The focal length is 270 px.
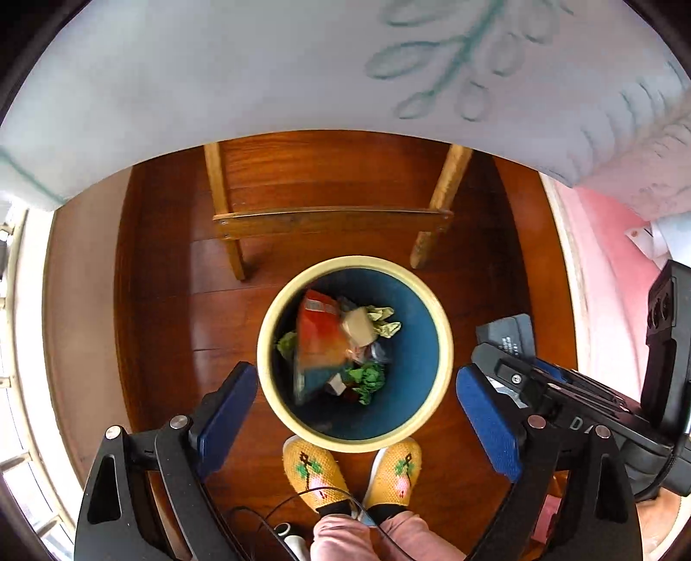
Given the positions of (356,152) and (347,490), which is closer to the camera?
(347,490)

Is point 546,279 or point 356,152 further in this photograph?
point 356,152

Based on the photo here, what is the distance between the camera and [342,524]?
14.92 inches

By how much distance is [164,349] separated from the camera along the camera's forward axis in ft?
1.794

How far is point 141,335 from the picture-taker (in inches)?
20.97

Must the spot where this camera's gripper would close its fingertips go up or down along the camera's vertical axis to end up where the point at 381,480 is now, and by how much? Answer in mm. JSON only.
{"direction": "down", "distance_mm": 406}

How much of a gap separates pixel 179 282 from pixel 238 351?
0.237 metres

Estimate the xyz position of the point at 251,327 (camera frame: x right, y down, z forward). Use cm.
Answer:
(-24.5, 7.8, 60.3)

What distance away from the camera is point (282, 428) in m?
0.581

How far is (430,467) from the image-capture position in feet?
2.041

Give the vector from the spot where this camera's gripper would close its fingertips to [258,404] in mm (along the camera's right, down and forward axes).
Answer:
(-231, 229, 449)

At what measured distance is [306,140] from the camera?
2.267ft

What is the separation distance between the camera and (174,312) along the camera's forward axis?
565mm

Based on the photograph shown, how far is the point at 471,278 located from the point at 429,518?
777mm

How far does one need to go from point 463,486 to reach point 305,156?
1122 millimetres

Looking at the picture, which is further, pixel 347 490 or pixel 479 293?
pixel 479 293

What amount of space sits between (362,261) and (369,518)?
583 millimetres

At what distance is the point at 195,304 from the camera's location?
581 millimetres

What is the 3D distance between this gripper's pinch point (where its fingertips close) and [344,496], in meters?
0.546

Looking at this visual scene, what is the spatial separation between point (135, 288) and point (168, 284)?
0.110 metres

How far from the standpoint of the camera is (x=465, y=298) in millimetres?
715

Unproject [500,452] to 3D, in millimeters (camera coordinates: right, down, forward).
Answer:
(48, 52, 67)

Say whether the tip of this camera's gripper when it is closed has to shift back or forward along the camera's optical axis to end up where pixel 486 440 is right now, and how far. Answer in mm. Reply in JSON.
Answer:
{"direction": "back", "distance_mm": 54}

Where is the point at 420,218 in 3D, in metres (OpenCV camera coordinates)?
(0.125, -0.145, 0.483)

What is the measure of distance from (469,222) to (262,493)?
3.247ft
